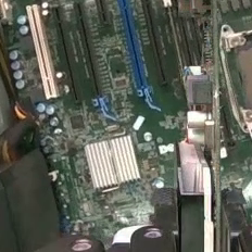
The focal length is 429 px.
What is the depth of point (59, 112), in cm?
39.7
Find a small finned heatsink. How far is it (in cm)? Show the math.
Location: (111, 161)
Edges: (107, 139), (118, 185)
Apparent span = sqrt((118 - 107)^2 + (185 - 139)^2) = 47 px
Actual span ≈ 4.3 cm
Depth = focal length * actual span / apparent span = 429 * 4.3 / 47 = 39.2 cm
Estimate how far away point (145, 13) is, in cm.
38.9
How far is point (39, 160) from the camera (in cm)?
36.2
